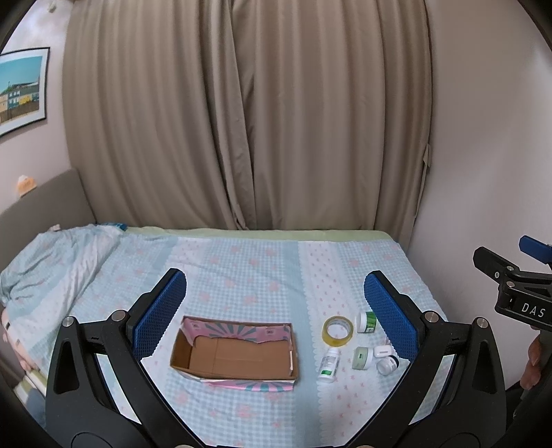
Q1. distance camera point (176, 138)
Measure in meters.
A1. 0.876 meters

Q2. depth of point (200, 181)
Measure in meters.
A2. 0.991 meters

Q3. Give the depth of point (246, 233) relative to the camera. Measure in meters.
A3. 1.110 meters

